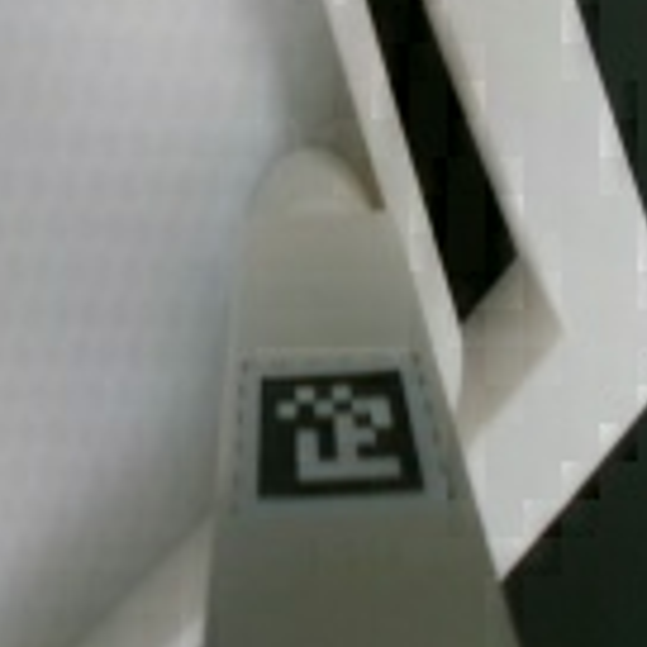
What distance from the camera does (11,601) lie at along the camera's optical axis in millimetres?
179

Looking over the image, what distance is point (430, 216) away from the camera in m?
0.180

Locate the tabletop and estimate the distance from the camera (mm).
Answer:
(2, 245), 170 mm

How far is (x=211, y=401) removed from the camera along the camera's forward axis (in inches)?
7.13

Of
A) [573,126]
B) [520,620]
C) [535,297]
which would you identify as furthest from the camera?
[520,620]

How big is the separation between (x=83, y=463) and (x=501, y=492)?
0.324 feet

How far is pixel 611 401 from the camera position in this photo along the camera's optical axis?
0.162 m

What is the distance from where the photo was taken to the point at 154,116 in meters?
0.167

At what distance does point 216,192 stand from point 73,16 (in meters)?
0.037

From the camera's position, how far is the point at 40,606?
173mm

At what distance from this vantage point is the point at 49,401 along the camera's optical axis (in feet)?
0.583

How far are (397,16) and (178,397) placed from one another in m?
0.072

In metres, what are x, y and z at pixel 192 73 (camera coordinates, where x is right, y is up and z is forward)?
(-0.029, 0.031, 0.166)

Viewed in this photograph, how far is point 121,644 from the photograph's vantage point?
6.12 inches

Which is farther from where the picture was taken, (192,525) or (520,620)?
(520,620)

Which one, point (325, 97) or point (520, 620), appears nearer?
point (325, 97)

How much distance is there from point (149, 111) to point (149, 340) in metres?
0.031

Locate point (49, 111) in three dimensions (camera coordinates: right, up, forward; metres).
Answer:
(-0.060, 0.026, 0.165)
